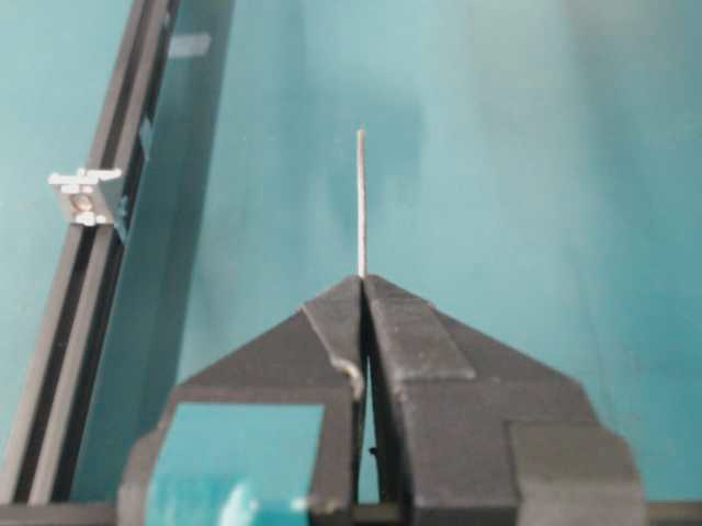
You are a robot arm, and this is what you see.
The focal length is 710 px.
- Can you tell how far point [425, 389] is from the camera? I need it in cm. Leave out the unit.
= 8.4
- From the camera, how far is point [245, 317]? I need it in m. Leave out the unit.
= 0.324
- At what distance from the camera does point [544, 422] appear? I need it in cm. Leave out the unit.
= 7.7
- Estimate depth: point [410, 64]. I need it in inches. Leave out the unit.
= 16.6
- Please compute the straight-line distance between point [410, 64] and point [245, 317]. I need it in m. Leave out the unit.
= 0.193
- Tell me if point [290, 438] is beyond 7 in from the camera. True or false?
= false
